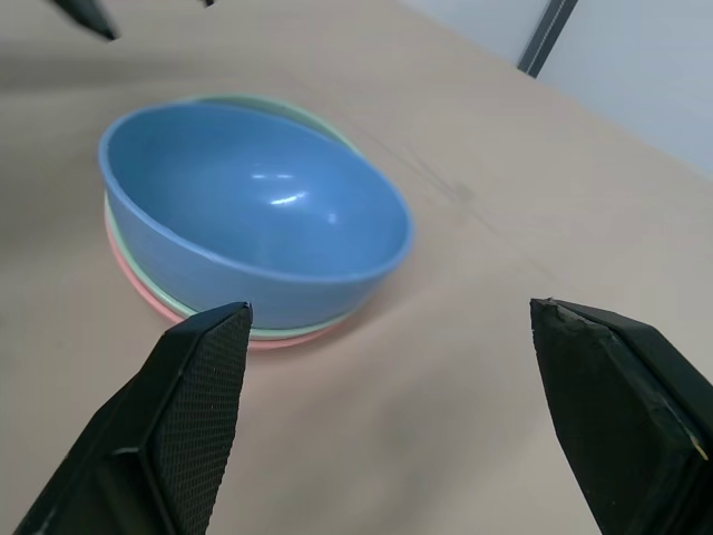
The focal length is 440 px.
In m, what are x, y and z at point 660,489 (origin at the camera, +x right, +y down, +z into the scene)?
(0.041, 0.030, 0.058)

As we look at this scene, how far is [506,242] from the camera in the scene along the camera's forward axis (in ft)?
1.206

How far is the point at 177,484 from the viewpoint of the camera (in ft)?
0.206

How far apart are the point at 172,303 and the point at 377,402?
0.115 metres

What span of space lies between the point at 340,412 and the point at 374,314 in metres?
0.070

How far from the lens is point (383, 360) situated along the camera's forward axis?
25.1 centimetres

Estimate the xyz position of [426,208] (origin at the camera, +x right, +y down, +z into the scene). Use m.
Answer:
(0.063, -0.049, 0.368)

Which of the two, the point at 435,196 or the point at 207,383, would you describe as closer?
the point at 207,383

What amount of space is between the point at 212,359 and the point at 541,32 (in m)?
0.960

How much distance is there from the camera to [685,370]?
0.064 metres

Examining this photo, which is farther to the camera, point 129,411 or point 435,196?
point 435,196

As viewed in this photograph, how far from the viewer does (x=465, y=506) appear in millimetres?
202

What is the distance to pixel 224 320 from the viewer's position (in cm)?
8.6

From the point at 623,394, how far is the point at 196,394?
0.065 metres

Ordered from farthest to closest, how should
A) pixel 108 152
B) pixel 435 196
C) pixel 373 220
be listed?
pixel 435 196 > pixel 373 220 > pixel 108 152

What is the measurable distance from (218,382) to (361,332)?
184 millimetres

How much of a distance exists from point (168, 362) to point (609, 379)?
0.226ft

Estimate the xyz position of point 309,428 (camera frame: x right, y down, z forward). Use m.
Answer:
(-0.020, 0.078, 0.212)

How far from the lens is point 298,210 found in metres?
0.278

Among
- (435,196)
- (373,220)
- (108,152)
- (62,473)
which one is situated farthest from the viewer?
(435,196)

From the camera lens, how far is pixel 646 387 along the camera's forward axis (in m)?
0.062

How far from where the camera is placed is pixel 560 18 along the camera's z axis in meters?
0.808

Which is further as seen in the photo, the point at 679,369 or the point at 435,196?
the point at 435,196
